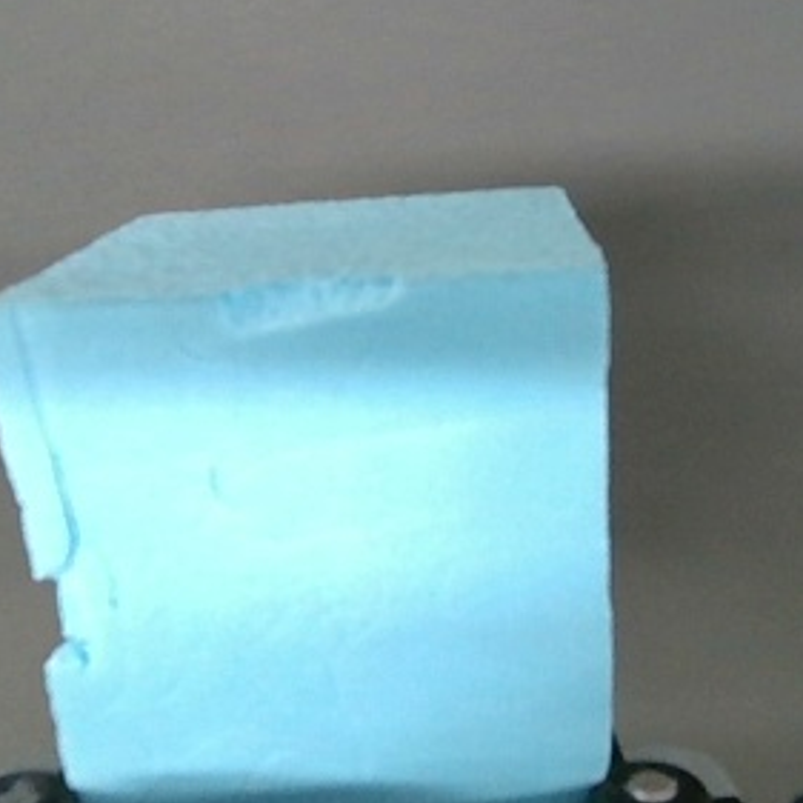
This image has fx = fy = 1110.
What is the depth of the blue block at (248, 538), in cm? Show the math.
Physical size ≈ 5.1 cm
Endpoints: (29, 550), (606, 520)
Size in pixels = sqrt((606 - 29)^2 + (550 - 520)^2) = 578 px
Depth = focal length * physical size / size in pixels = 1110 * 5.1 / 578 = 9.8 cm
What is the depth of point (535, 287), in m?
0.093
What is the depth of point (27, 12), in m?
0.276
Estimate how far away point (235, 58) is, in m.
0.279
